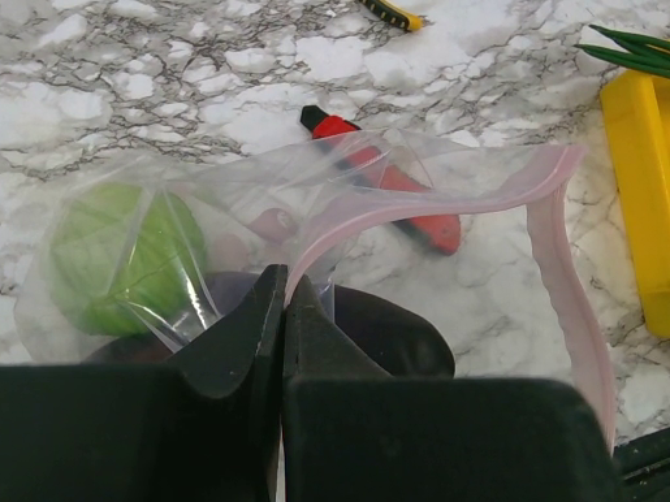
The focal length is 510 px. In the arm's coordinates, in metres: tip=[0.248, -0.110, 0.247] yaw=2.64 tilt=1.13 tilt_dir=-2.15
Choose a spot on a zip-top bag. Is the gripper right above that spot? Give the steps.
Zip-top bag: at (277, 184)
Where the gripper would land: (250, 325)
Offset right in the image ~ 0.018 m
Offset up in the image ~ 0.105 m
Image right, in the arm's axes = (cos(yaw), sin(yaw)) = (cos(2.64), sin(2.64)) = (-0.877, 0.481)
Image up, in the arm's axes = (-sin(yaw), cos(yaw)) = (-0.481, -0.877)
Move = offset right * image right + offset up * image up = 0.018 * (-0.877, 0.481) + 0.105 * (-0.481, -0.877) = (-0.066, -0.083) m
Goal = tip + move = (0.248, -0.110) + (-0.066, -0.083) = (0.182, -0.193) m
Distance to move = sqrt((-0.066)**2 + (-0.083)**2) = 0.106 m
Lined up (within 0.02 m)? 0.106 >= 0.02, so no
